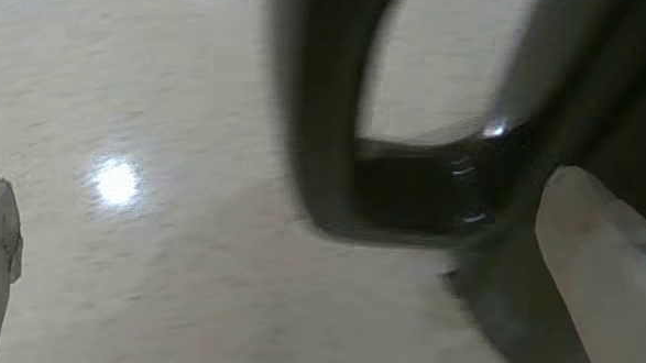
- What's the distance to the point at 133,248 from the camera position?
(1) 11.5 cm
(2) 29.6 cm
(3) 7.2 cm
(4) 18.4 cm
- (2) 29.6 cm
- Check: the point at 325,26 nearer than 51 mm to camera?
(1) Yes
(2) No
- (2) No
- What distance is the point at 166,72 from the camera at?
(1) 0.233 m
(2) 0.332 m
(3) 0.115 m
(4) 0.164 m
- (2) 0.332 m
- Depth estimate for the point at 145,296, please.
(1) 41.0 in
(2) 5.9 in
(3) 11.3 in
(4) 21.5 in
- (3) 11.3 in
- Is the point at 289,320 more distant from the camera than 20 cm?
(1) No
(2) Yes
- (2) Yes
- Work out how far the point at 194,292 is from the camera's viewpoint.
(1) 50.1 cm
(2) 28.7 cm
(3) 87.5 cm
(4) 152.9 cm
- (2) 28.7 cm
